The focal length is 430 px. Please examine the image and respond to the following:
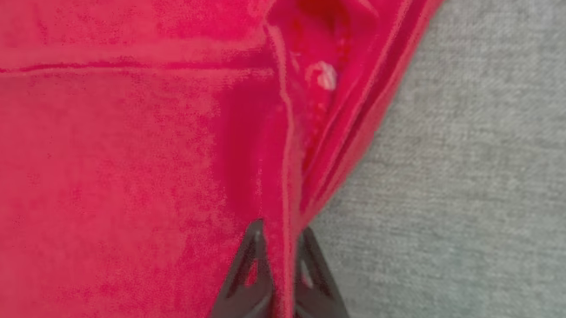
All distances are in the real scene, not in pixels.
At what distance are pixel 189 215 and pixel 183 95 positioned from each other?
31 mm

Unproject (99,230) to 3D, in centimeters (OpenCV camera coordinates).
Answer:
(-5.2, 2.0, 11.8)

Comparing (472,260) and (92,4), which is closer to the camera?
(472,260)

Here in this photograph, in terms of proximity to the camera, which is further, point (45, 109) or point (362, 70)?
point (45, 109)

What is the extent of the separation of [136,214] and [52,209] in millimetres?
29

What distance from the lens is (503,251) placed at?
3.73 inches

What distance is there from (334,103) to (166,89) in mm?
44

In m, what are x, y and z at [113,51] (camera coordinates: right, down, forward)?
(-0.047, -0.029, 0.117)

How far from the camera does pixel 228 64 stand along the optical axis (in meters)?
0.105

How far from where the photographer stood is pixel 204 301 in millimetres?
108

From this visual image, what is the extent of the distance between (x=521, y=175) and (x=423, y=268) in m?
0.029

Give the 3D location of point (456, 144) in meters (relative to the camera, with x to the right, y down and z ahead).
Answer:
(0.039, -0.003, 0.099)

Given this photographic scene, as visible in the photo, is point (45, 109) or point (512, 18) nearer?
point (512, 18)

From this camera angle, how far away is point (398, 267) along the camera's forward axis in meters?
0.100

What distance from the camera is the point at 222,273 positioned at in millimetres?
107

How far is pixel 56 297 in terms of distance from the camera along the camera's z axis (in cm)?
12.2

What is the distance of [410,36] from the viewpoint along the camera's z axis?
0.098m

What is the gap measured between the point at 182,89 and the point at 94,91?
0.029 metres

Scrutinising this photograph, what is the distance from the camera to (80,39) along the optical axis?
123mm

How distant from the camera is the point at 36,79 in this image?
12.5 centimetres
